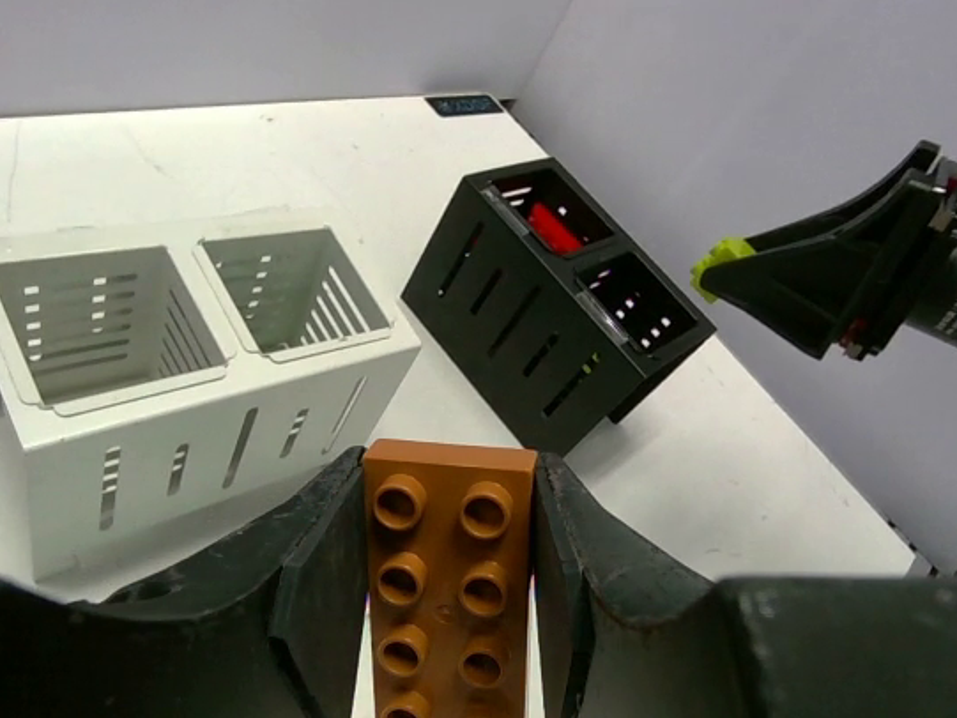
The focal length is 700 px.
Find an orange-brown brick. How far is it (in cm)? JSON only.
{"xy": [446, 504], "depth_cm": 13.0}
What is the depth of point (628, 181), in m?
0.827
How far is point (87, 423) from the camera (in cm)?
26.8
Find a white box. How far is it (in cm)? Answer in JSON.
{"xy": [282, 374], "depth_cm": 32.1}
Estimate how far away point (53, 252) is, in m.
0.304
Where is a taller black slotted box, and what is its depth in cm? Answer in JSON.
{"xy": [565, 324], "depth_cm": 46.7}
